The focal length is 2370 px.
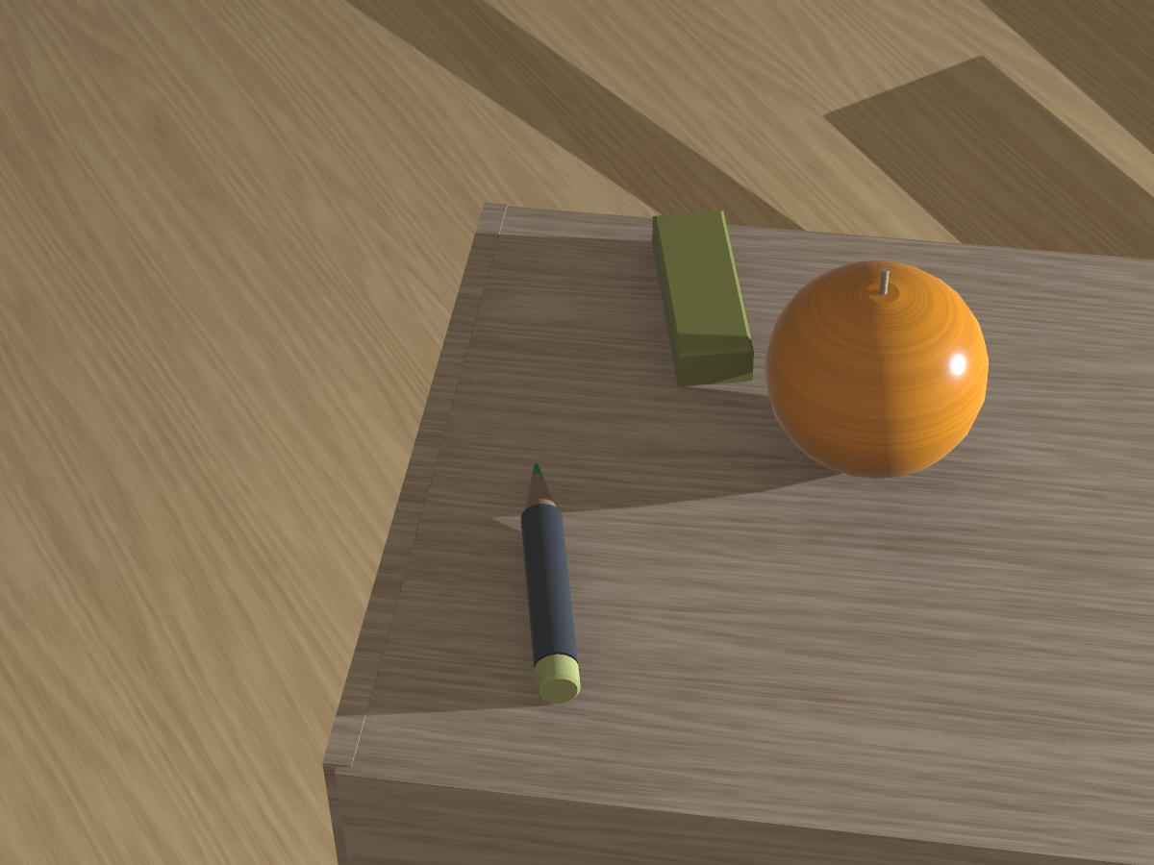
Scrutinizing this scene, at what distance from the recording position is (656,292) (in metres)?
0.911

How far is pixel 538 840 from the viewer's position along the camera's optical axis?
0.757 metres

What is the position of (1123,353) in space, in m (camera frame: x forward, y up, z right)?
(0.881, 0.030, 0.204)

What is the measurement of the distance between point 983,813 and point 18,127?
2.890m

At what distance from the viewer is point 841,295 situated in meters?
0.802

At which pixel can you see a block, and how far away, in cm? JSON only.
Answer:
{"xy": [702, 299], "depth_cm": 88.1}

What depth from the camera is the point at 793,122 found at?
3382mm

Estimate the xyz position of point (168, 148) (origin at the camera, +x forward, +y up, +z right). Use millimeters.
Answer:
(3368, 405, -581)

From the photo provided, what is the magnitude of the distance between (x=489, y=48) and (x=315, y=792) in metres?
1.378

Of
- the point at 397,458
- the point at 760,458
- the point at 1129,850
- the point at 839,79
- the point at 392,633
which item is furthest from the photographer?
the point at 839,79

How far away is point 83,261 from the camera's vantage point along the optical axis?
319.3 cm

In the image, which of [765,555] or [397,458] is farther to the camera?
[397,458]

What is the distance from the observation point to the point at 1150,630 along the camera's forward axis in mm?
784

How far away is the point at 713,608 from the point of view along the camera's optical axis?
795 millimetres

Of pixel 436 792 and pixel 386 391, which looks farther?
pixel 386 391

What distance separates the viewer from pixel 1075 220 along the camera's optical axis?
3.213m

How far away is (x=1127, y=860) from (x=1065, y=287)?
10.46 inches

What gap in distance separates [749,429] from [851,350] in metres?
0.077
